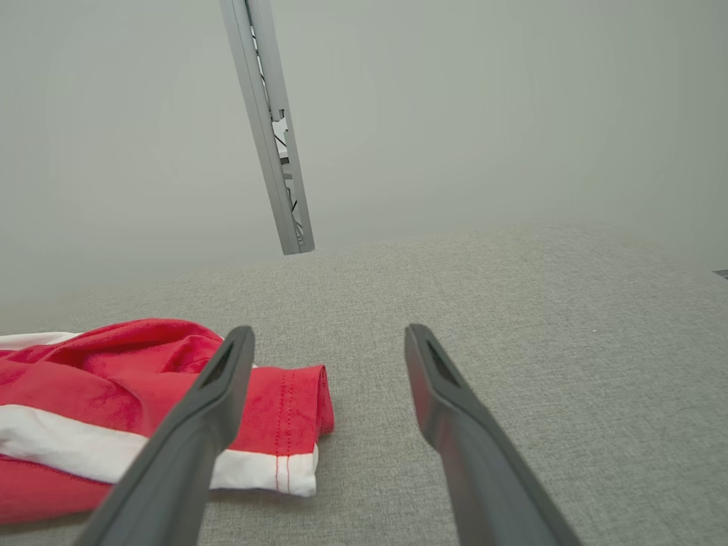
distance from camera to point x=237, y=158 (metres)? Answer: About 0.658 metres from the camera.
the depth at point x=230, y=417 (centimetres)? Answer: Estimated at 7.8 centimetres.
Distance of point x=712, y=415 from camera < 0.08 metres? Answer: No.
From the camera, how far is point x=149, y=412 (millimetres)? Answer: Somewhere near 171 millimetres.
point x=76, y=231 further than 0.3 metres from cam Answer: Yes.
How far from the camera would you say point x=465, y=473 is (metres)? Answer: The depth is 0.066 metres.
